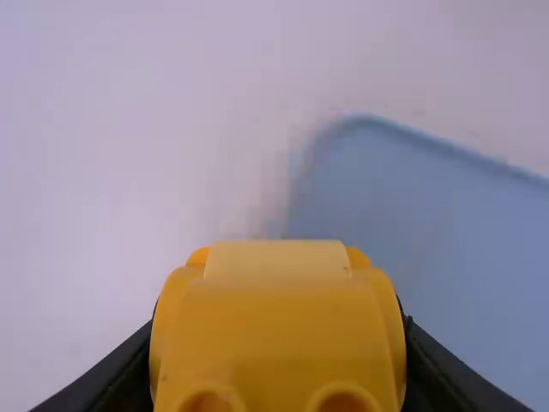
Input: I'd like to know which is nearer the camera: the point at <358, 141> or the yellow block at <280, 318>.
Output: the yellow block at <280, 318>
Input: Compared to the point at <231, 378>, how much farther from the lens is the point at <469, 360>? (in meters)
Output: 0.133 m
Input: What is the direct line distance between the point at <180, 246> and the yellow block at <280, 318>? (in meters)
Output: 0.130 m
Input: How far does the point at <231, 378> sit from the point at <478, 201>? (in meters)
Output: 0.195 m
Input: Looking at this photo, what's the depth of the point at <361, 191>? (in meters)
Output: 0.192 m
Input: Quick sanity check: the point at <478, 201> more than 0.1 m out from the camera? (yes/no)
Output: yes
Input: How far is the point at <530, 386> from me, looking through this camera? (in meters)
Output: 0.192 m
